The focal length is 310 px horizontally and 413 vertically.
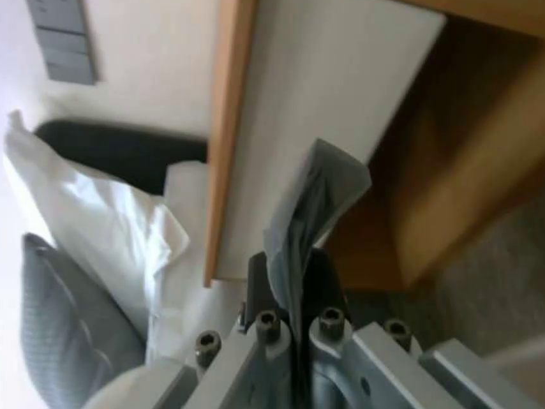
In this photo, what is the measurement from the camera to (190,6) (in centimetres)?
55.5

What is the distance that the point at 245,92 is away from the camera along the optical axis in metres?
0.271

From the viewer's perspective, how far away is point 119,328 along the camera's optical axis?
612 millimetres

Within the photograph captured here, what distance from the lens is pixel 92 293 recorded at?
23.98 inches

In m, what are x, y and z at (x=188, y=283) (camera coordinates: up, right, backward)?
(-0.106, -0.151, -0.553)

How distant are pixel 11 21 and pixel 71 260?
0.340 meters

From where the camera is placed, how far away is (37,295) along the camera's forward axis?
570 millimetres

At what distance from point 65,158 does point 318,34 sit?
0.631 m

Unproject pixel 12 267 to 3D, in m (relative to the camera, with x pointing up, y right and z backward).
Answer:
(-0.155, -0.861, -0.993)

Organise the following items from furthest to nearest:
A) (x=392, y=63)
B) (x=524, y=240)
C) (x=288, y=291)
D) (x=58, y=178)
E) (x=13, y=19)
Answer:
1. (x=58, y=178)
2. (x=13, y=19)
3. (x=524, y=240)
4. (x=392, y=63)
5. (x=288, y=291)

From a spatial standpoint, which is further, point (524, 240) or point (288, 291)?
point (524, 240)

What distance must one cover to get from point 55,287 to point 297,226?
637mm

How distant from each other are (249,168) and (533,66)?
0.342 metres

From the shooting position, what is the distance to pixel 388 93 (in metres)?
0.298

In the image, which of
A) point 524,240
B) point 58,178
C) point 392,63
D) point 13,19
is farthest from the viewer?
point 58,178

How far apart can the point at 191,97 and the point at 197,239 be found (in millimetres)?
244

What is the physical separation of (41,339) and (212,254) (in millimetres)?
404

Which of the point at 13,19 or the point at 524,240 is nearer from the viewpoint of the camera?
the point at 524,240

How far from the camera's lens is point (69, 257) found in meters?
0.616

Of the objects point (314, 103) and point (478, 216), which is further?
point (478, 216)

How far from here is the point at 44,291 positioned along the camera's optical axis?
22.44 inches

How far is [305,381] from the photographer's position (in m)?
0.094

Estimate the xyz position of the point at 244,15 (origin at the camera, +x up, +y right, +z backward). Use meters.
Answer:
(0.099, -0.020, -0.218)
